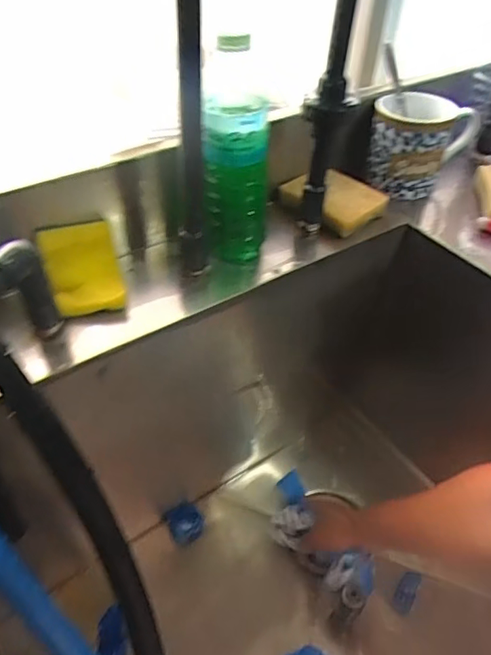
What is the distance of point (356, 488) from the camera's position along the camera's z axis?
810mm

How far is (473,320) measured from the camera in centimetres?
74.2

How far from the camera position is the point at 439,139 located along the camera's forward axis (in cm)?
57.9

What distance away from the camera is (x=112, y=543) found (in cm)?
37.1

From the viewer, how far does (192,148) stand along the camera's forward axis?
43.7cm

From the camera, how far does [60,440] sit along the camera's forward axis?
0.35 m

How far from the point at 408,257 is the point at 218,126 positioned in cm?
31.7

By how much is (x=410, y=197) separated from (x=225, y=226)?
263 mm

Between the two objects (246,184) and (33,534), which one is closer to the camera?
(246,184)

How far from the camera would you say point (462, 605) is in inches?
25.02

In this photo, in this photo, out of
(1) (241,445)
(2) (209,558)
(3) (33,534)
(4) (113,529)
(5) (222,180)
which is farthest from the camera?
(1) (241,445)

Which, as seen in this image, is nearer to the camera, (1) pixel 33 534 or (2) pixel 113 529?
(2) pixel 113 529

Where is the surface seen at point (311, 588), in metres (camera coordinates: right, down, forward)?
(0.084, 0.334, 0.651)

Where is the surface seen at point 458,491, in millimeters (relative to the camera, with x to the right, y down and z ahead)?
(193, 149, 463)

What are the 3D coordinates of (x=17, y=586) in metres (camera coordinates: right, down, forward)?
(-0.146, 0.165, 0.326)

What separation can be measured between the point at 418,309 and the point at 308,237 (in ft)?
0.78

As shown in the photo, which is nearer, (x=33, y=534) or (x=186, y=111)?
(x=186, y=111)

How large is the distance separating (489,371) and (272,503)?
396 millimetres

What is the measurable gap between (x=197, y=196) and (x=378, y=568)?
19.97 inches

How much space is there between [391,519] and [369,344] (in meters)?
0.27

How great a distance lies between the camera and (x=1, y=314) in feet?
1.40

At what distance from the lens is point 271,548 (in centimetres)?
67.9

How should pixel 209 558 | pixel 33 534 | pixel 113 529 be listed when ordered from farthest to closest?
pixel 209 558 > pixel 33 534 > pixel 113 529
